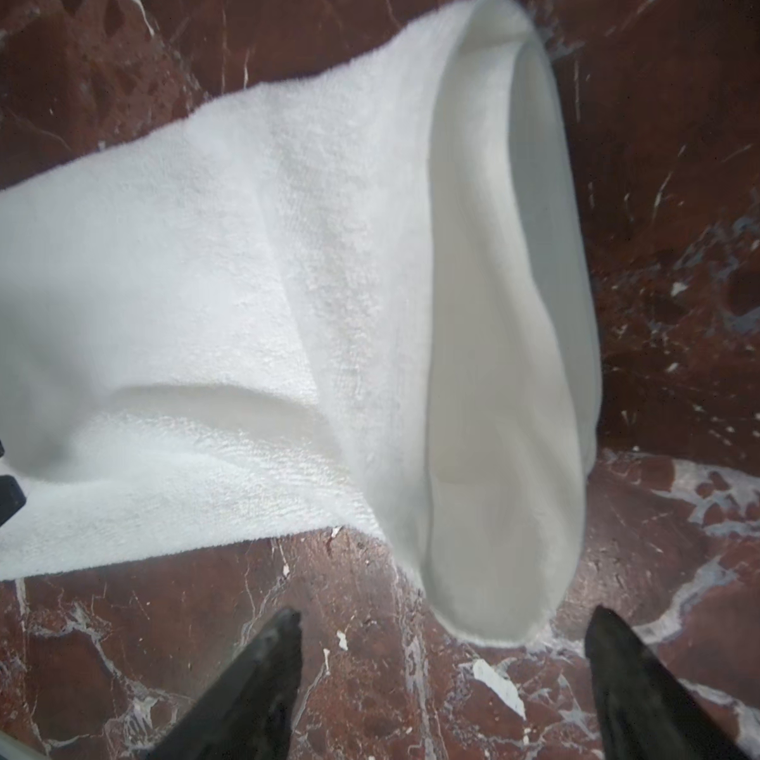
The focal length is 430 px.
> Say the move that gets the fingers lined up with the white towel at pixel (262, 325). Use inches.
Left: 2.9 inches and up: 1.0 inches.
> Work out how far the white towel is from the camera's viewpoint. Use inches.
7.1 inches.
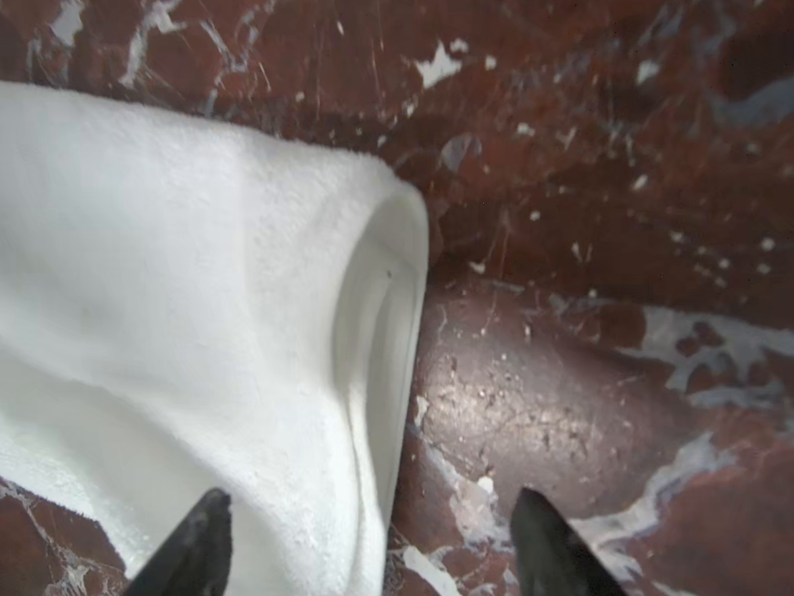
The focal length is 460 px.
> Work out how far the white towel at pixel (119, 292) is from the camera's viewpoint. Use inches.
6.9 inches.
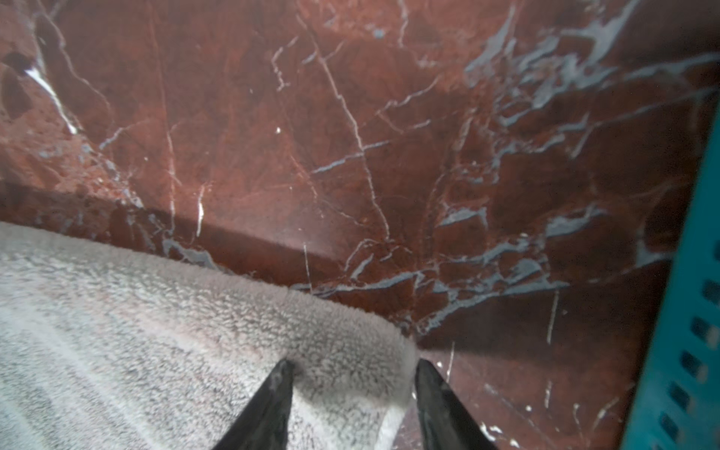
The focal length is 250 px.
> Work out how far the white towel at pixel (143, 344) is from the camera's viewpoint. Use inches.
4.4 inches.
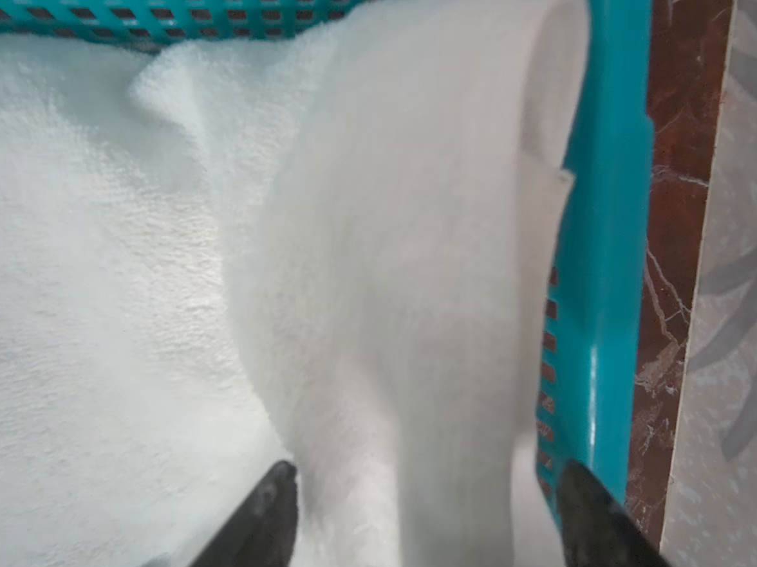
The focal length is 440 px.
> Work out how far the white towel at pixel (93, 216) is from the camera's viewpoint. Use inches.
5.6 inches.
